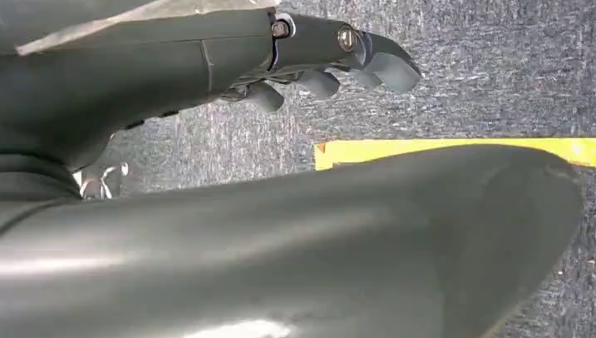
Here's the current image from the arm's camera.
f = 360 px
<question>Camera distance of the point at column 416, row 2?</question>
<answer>approximately 23.3 inches</answer>
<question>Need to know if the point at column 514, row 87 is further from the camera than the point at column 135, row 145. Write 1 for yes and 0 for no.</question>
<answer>0</answer>
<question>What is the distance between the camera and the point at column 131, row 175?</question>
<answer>approximately 46.7 inches</answer>
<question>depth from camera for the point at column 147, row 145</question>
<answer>approximately 44.2 inches</answer>
